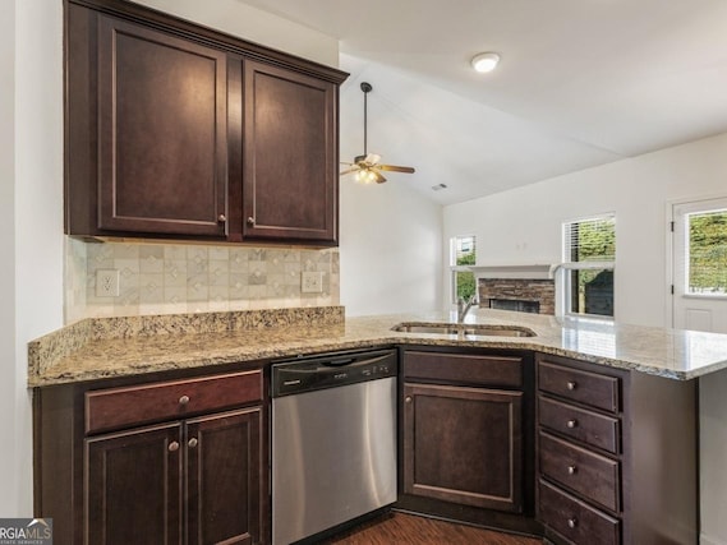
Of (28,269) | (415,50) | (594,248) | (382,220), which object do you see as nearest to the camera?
(28,269)

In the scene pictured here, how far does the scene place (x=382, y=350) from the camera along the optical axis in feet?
6.16

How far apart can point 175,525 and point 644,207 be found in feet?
17.1

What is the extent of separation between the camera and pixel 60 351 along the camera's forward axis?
1.45m

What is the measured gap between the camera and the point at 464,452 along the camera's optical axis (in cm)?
183

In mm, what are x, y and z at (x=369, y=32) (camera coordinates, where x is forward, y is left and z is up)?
(2298, -41, 1405)

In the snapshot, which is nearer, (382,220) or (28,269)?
(28,269)

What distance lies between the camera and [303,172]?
2.07 metres

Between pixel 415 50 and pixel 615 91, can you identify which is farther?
pixel 615 91

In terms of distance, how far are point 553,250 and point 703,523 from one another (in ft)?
14.5

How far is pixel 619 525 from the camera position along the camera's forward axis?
1.39 metres

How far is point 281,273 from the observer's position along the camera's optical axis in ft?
7.57

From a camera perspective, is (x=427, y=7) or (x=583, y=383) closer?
(x=583, y=383)

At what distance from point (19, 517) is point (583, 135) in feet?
16.0

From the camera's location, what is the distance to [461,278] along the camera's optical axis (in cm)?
753

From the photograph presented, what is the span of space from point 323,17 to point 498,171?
4319 mm

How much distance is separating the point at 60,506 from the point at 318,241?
143cm

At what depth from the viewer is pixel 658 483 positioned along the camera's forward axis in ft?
4.73

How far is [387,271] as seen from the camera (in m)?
7.29

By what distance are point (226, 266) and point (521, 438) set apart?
5.57 ft

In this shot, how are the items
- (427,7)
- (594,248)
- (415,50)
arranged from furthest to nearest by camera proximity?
(594,248), (415,50), (427,7)

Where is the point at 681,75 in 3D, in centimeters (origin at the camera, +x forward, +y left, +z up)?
(275, -231, 143)

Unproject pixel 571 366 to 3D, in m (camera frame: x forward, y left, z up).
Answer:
(1.57, -0.85, -0.39)
